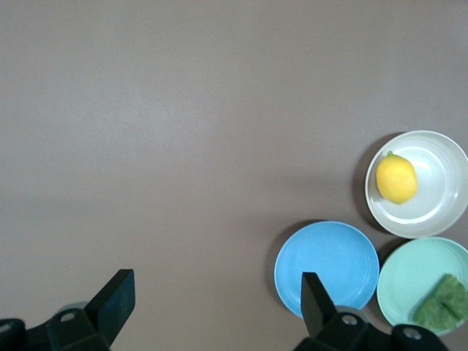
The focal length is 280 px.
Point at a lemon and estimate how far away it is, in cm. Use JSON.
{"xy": [396, 179], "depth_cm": 47.4}
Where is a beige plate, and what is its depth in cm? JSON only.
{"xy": [439, 212], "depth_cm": 53.1}
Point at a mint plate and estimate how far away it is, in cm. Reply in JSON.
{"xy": [409, 281], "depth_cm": 55.0}
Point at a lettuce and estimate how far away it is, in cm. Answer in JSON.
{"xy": [442, 301], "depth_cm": 54.4}
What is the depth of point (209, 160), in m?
0.527
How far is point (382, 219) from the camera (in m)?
0.526
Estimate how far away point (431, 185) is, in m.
0.530
